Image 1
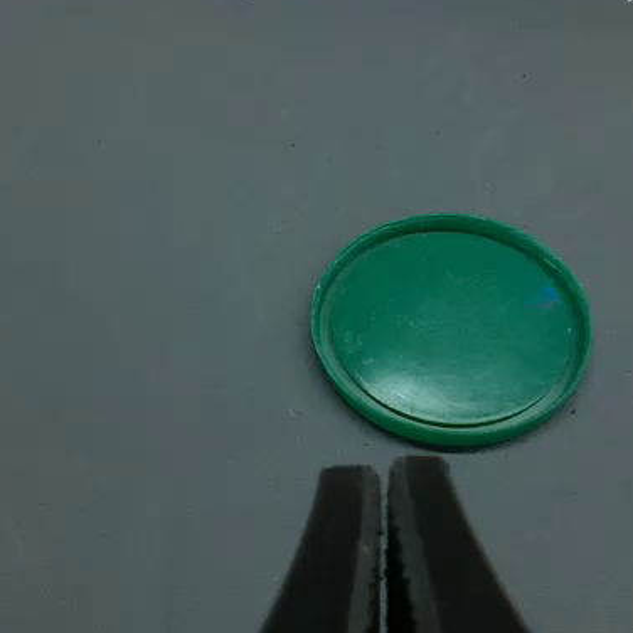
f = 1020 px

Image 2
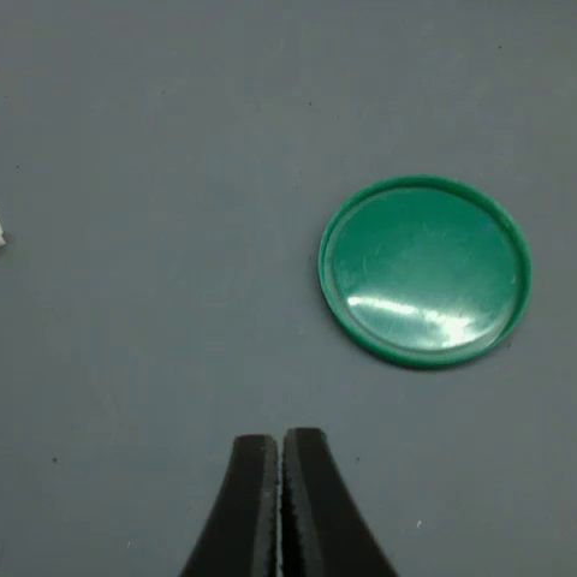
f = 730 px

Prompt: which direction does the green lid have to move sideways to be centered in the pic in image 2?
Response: Left

